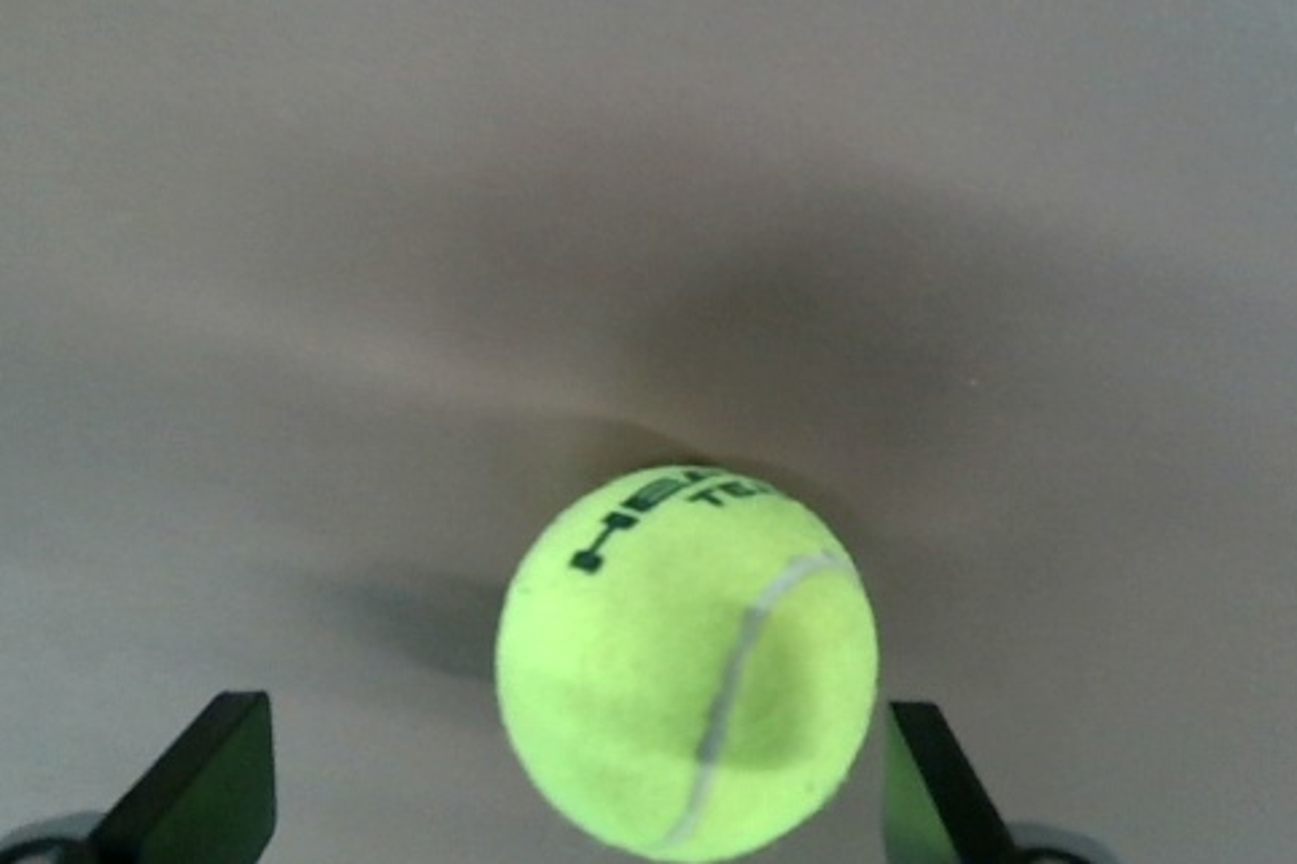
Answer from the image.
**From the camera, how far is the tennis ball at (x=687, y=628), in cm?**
15.4cm

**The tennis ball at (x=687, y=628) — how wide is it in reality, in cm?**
6.2cm

